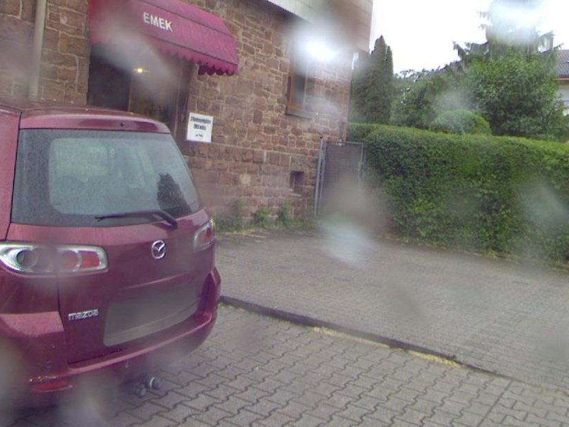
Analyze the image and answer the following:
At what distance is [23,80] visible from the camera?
761cm

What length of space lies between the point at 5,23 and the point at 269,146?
19.6ft

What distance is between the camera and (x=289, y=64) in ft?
42.5

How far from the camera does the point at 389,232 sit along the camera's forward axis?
43.3 ft

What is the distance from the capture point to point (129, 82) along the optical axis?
31.0 feet

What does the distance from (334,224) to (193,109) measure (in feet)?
14.4

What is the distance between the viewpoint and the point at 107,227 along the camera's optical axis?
3146 mm

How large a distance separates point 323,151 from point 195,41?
19.1 feet

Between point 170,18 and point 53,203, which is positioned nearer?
point 53,203

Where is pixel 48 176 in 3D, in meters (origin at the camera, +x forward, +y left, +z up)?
(2.98, 1.03, 0.16)

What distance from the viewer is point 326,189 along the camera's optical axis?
14.0 metres

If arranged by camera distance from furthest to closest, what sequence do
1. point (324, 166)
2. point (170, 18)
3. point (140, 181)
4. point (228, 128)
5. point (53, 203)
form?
point (324, 166) → point (228, 128) → point (170, 18) → point (140, 181) → point (53, 203)

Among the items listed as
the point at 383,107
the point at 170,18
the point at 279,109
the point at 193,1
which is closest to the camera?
the point at 170,18

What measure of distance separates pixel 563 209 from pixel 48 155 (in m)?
10.5

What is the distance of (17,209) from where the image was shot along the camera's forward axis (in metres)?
2.81

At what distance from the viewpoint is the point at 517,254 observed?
1219 cm

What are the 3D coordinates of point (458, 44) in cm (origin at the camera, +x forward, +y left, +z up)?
(2768, -710, 663)

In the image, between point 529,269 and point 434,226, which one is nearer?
point 529,269

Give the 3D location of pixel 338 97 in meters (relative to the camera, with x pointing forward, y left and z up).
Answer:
(14.89, -1.19, 2.46)

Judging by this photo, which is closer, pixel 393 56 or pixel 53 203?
pixel 53 203

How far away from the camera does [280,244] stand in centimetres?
1068

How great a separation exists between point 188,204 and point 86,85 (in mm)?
5354

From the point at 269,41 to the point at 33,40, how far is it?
533cm
